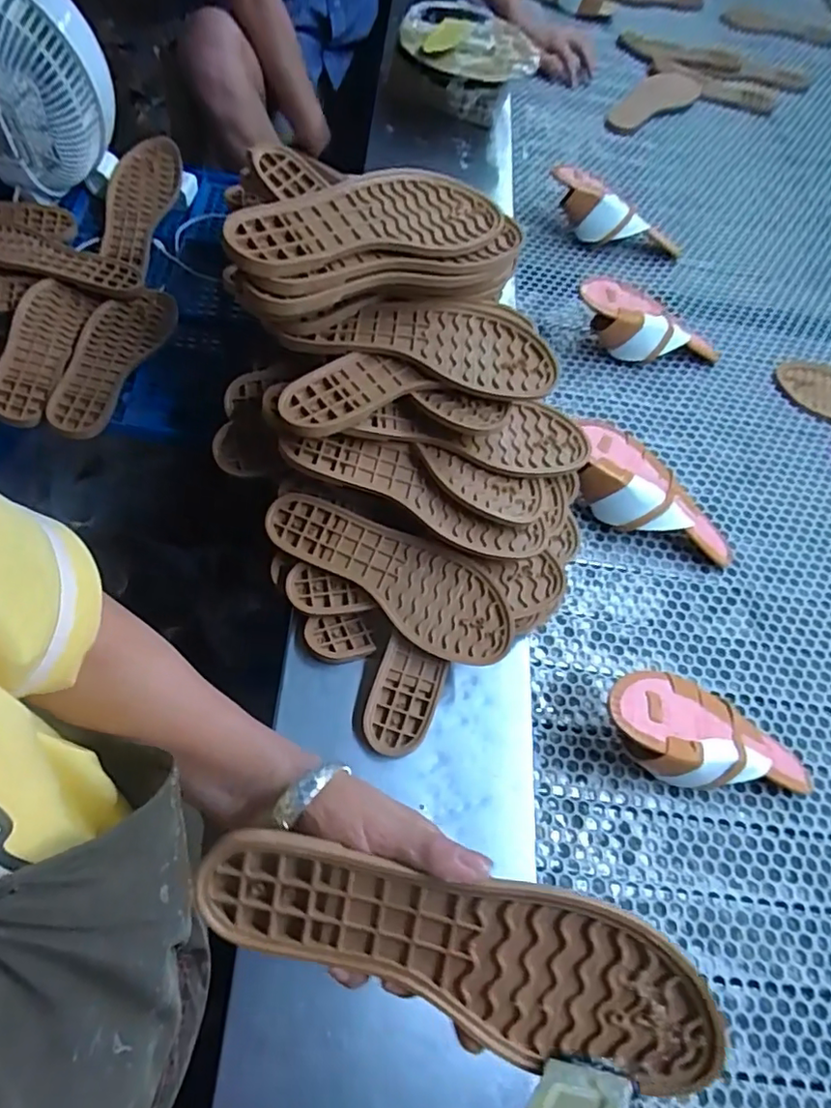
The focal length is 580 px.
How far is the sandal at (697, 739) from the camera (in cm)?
53.3
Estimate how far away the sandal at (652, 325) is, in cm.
77.6
